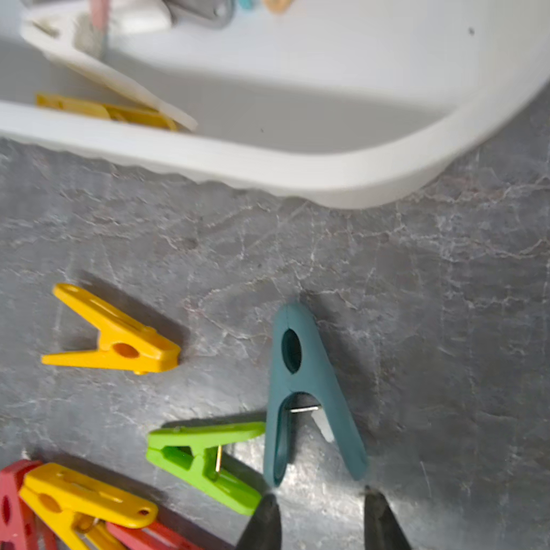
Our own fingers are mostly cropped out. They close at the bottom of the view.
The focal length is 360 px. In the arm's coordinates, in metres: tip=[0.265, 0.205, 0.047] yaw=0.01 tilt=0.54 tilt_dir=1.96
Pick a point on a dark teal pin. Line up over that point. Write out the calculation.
Dark teal pin: at (302, 384)
Spot straight below the gripper: (338, 464)
Offset right in the image ≈ -0.010 m
Offset up in the image ≈ 0.029 m
Image right, in the arm's axes = (cos(yaw), sin(yaw)) = (cos(0.01), sin(0.01)) = (1.000, 0.010)
Image up, in the arm's axes = (-sin(yaw), cos(yaw)) = (-0.010, 1.000)
Move = offset right * image right + offset up * image up = -0.010 * (1.000, 0.010) + 0.029 * (-0.010, 1.000) = (-0.010, 0.029) m
New position = tip + move = (0.265, 0.205) + (-0.010, 0.029) = (0.255, 0.234) m
Distance to move = sqrt((-0.010)^2 + 0.029^2) = 0.031 m
Lined up already (within 0.02 m)? 0.031 >= 0.02, so no
